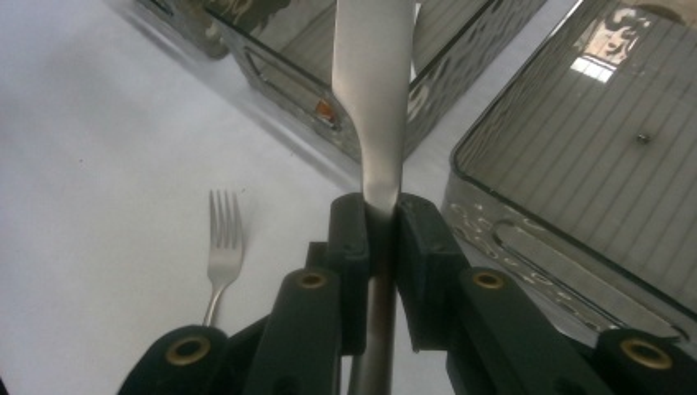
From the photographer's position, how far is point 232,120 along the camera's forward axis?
28.8 cm

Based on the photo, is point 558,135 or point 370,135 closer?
point 370,135

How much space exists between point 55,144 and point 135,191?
0.331 feet

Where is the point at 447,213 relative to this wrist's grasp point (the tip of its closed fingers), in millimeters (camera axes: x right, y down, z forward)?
(51, 3, 101)

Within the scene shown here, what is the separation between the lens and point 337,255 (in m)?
0.07

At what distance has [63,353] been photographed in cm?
23.3

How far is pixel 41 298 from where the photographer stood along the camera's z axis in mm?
250

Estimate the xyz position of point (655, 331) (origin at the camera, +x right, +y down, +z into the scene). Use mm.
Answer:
(133, 58, 154)

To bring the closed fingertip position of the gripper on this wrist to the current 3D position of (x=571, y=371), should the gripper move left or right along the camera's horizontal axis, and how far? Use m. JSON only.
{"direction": "right", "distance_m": 0.021}

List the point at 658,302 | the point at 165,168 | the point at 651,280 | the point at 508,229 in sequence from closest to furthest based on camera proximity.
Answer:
the point at 658,302 → the point at 508,229 → the point at 651,280 → the point at 165,168

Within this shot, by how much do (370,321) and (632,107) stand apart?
0.27 m

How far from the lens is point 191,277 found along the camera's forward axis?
242mm

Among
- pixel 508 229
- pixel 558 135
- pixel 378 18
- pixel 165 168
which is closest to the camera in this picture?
pixel 378 18

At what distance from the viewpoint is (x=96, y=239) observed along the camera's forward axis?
262mm

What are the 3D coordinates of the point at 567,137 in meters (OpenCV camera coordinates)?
(0.151, -0.041, 0.244)

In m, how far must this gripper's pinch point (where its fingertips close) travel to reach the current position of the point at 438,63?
0.12

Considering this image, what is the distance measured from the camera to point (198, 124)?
29.1 centimetres

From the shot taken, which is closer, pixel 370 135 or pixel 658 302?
pixel 370 135

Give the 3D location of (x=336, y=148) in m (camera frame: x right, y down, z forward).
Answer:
(-0.009, -0.036, 0.265)

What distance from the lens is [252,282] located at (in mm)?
235

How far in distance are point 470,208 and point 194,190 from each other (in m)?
0.20

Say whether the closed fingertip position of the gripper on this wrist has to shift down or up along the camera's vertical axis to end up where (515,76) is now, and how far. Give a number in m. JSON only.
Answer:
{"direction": "up", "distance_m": 0.067}

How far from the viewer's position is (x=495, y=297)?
0.06 meters

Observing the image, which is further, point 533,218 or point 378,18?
point 533,218

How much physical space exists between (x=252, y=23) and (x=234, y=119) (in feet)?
0.24

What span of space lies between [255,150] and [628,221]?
0.837ft

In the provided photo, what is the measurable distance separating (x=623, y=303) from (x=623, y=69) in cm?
19.2
